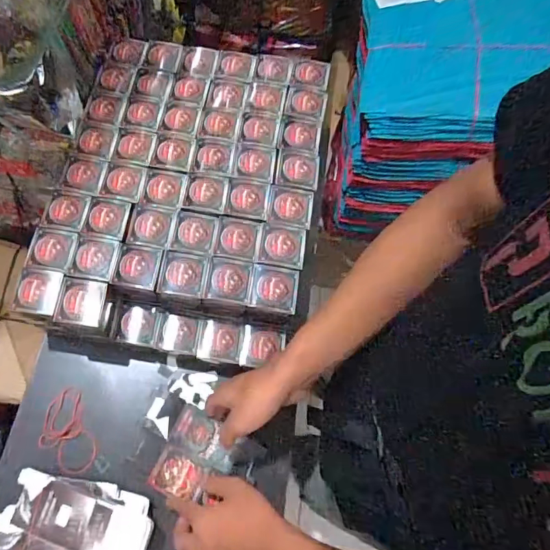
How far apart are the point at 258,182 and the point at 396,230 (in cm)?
22.8

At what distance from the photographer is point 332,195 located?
3.648 ft

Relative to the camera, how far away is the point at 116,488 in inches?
22.43

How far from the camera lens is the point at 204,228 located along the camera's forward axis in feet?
1.90

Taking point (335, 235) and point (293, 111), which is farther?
point (335, 235)

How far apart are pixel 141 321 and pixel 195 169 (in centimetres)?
23.4

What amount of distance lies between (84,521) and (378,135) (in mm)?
746

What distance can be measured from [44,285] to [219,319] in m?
0.24

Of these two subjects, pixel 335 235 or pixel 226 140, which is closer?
pixel 226 140

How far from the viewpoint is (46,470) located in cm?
56.5

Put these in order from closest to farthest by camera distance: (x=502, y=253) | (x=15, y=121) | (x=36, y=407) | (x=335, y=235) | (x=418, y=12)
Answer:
(x=502, y=253) < (x=36, y=407) < (x=15, y=121) < (x=418, y=12) < (x=335, y=235)

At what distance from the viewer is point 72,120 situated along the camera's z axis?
29.98 inches

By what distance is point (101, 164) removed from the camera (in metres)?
0.59

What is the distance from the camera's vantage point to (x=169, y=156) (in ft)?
1.98

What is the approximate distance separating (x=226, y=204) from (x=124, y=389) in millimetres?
313

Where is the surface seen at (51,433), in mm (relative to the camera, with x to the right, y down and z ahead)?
(-322, 224, 584)

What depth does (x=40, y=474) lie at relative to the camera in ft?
1.76

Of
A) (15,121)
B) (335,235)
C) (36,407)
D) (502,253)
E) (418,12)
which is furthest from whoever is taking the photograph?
(335,235)

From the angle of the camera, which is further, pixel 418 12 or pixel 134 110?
pixel 418 12

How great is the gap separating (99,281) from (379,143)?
1.825 ft

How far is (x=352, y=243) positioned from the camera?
3.728 feet

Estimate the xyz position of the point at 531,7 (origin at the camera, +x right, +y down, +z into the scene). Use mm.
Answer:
(490, -531, 923)

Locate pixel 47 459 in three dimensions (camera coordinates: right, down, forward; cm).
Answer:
(-31.8, 25.5, 57.1)
